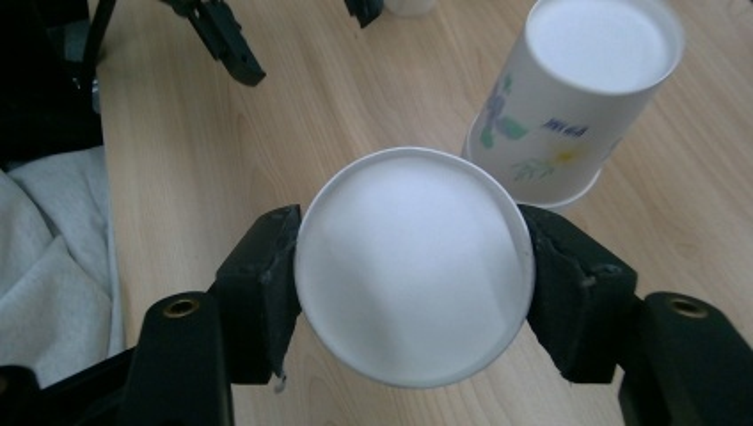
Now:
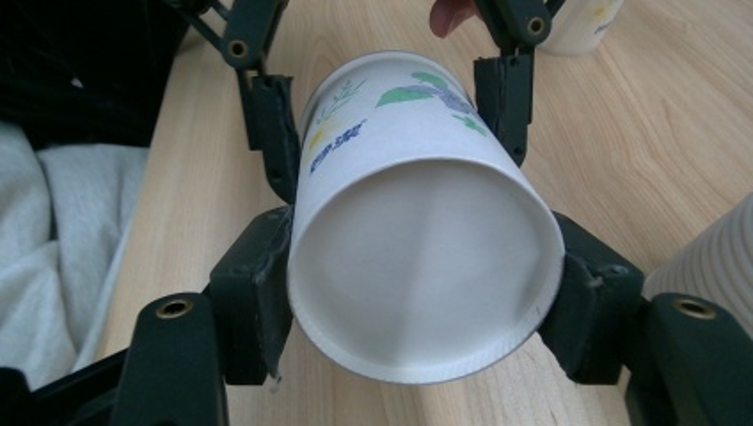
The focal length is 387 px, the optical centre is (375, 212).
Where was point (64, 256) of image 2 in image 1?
[73, 244]
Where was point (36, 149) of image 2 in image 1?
[6, 172]
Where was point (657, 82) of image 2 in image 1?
[475, 33]
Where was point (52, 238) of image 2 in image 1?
[55, 235]
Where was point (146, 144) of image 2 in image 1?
[94, 146]
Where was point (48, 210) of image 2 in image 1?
[41, 216]
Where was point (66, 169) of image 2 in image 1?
[42, 181]
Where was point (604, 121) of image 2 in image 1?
[437, 73]
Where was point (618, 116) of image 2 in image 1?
[446, 67]
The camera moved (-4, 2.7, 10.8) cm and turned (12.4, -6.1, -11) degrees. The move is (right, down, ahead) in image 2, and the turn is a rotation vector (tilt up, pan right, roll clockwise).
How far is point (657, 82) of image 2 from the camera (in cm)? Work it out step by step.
Match in image 1: (475, 33)
Lens distortion: small
With the camera's turn undone = (475, 33) rotated by (-12.4, 6.1, 11) degrees = (536, 147)
Disparity in x = 536 - 657 = -121 px
Pixels from centre = 536 - 375 = 161 px
Depth = (focal length * move right - pixels from centre * move ahead) / disparity = (387 * (-4) - 161 * 10.8) / (-121) = (-1548 - 1738.8) / (-121) = -3286.8 / (-121) = 27.2 cm
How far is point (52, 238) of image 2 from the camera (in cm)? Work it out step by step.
Match in image 1: (55, 235)
Lens distortion: small
With the camera's turn undone = (55, 235) rotated by (-12.4, 6.1, 11) degrees = (107, 261)
Disparity in x = 107 - 52 = 55 px
Pixels from centre = 107 - 375 = -268 px
Depth = (focal length * move right - pixels from centre * move ahead) / disparity = (387 * (-4) - (-268) * 10.8) / 55 = (-1548 - (-2894.4)) / 55 = 1346.4 / 55 = 24.5 cm
